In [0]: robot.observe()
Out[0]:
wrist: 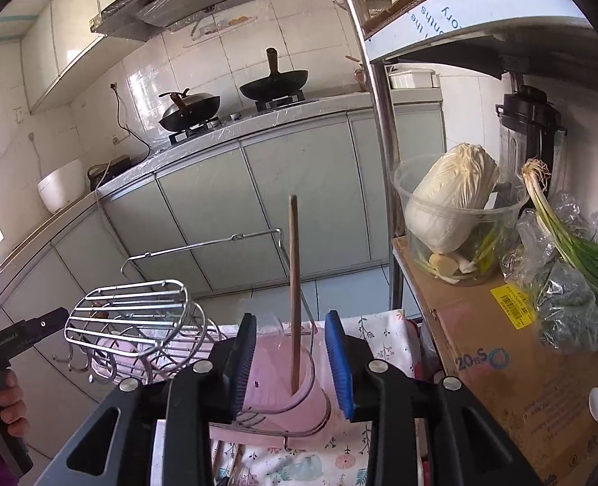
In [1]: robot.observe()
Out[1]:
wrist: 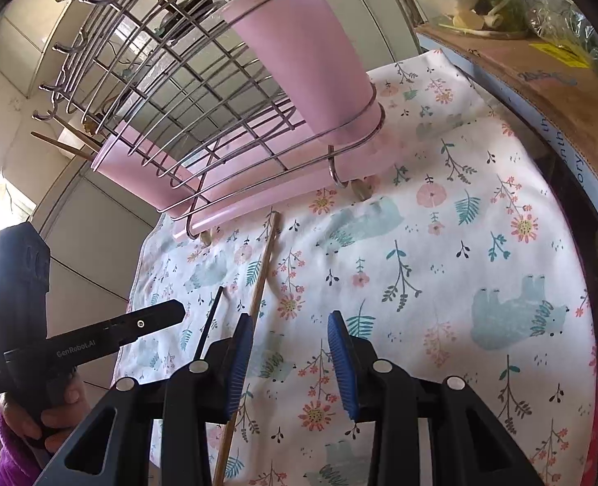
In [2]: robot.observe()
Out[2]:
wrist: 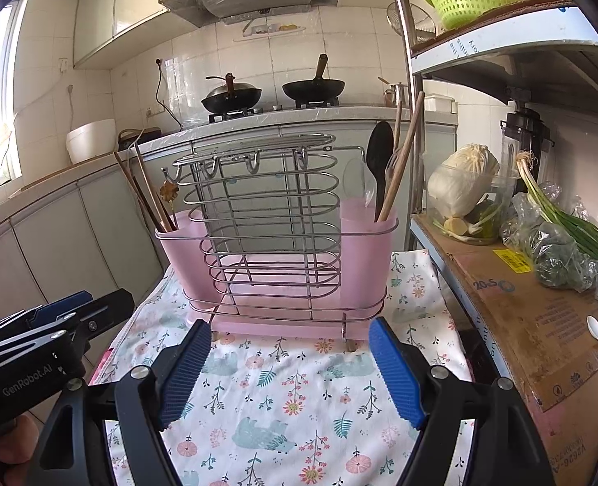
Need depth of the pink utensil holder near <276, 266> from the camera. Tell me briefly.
38.9 cm or so.
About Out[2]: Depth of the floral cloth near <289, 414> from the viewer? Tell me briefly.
About 22.4 cm.
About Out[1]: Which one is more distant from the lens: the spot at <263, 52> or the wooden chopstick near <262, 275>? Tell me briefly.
The wooden chopstick near <262, 275> is deeper.
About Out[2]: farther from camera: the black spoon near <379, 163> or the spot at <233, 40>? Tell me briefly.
That's the spot at <233, 40>.
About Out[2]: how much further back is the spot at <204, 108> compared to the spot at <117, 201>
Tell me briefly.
The spot at <204, 108> sits 46.3 cm further back.
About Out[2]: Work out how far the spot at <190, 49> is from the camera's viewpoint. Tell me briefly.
Somewhere near 120.9 cm.
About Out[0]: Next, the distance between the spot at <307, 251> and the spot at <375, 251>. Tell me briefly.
I get 31.4 cm.
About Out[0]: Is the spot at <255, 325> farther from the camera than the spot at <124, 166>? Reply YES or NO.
NO
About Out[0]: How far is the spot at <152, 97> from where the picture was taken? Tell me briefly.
I'd say 118.8 cm.
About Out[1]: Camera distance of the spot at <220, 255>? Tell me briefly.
Around 25.7 cm.
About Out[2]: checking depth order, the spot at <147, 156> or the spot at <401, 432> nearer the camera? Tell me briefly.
It's the spot at <401, 432>.
